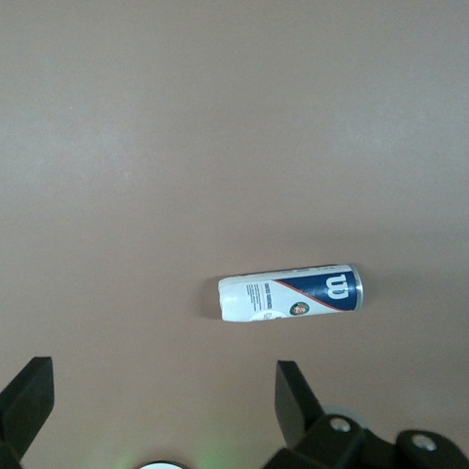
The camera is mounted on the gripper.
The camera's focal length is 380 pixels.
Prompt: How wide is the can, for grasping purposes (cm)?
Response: Around 7.2 centimetres across.

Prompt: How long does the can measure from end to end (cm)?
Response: That's around 21.5 centimetres.

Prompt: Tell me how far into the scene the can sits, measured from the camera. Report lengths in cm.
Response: The can sits about 57.5 centimetres away.

